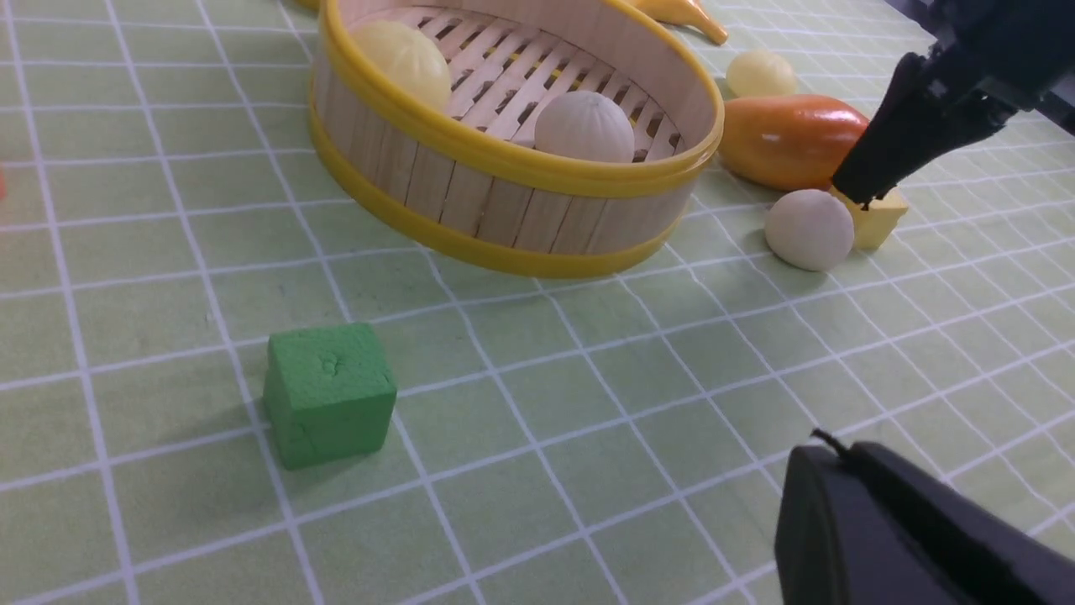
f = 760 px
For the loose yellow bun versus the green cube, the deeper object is the loose yellow bun.
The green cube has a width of 4.7 cm.
